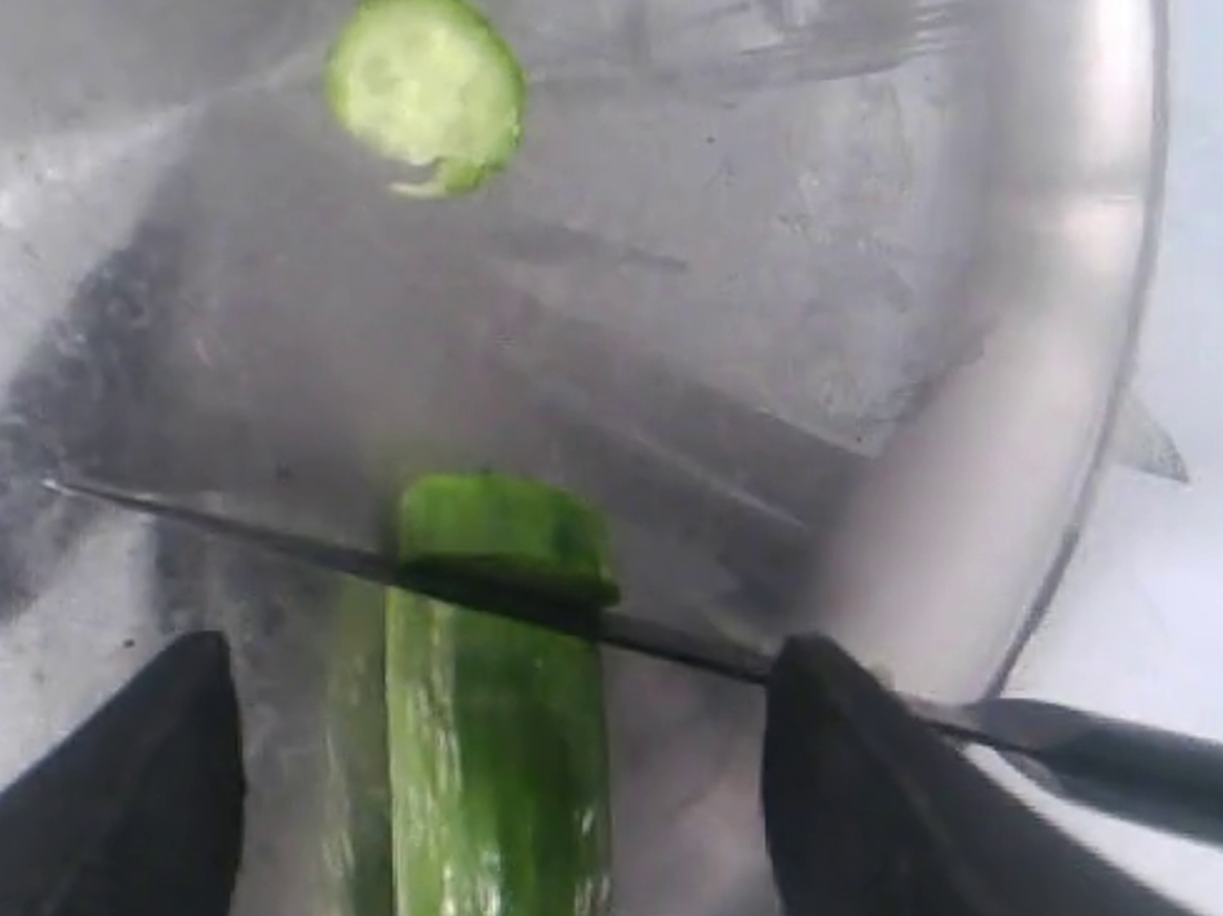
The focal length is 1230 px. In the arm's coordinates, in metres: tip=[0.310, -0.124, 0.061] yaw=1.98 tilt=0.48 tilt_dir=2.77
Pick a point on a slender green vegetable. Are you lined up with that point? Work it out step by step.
Slender green vegetable: at (496, 802)
Going straight down, the gripper lands at: (503, 719)
Offset right in the image ≈ -0.001 m
Offset up in the image ≈ -0.008 m
Image right, in the arm's axes = (cos(yaw), sin(yaw)) = (cos(1.98), sin(1.98)) = (-0.398, 0.917)
Image up, in the arm's axes = (-sin(yaw), cos(yaw)) = (-0.917, -0.398)
Move = offset right · image right + offset up · image up = -0.001 · (-0.398, 0.917) + (-0.008) · (-0.917, -0.398) = (0.008, 0.002) m
New position = tip + move = (0.310, -0.124) + (0.008, 0.002) = (0.318, -0.122) m
Distance to move = √(0.008² + 0.002²) = 0.008 m
Lined up (within 0.02 m)? 0.008 < 0.02, so yes
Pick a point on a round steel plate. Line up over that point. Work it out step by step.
Round steel plate: at (944, 226)
Going straight down, the gripper lands at: (503, 719)
Offset right in the image ≈ 0.082 m
Offset up in the image ≈ 0.055 m
Image right, in the arm's axes = (cos(yaw), sin(yaw)) = (cos(1.98), sin(1.98)) = (-0.398, 0.917)
Image up, in the arm's axes = (-sin(yaw), cos(yaw)) = (-0.917, -0.398)
Move = offset right · image right + offset up · image up = 0.082 · (-0.398, 0.917) + 0.055 · (-0.917, -0.398) = (-0.083, 0.053) m
New position = tip + move = (0.310, -0.124) + (-0.083, 0.053) = (0.227, -0.071) m
Distance to move = √((-0.083)² + 0.053²) = 0.098 m
Already lined up (within 0.02 m)? 0.098 ≥ 0.02, so no
